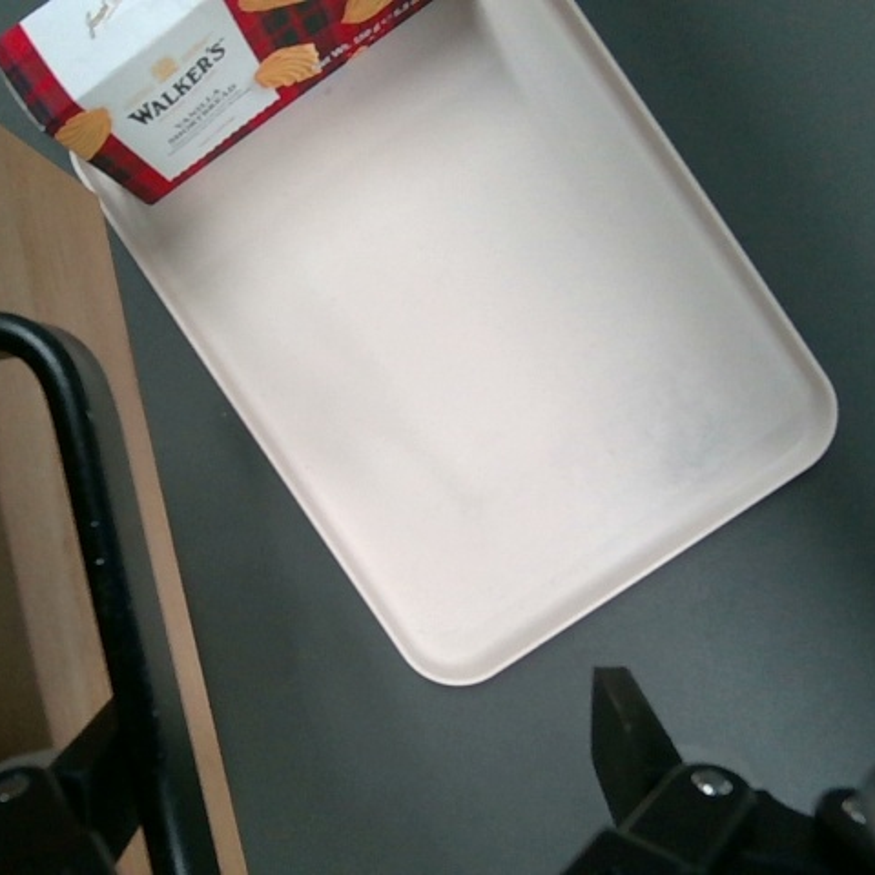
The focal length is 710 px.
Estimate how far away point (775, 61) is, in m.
0.369
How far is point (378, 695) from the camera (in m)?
0.390
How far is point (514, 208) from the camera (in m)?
0.376
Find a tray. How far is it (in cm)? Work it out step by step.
Position in the image: (480, 318)
Edges: (324, 84), (649, 571)
Span in the image = √((649 - 324)² + (571 - 84)²) = 585 px
True span ≈ 31.6 cm
Distance = focal length × true span / span in the image = 710 × 31.6 / 585 = 38.4 cm
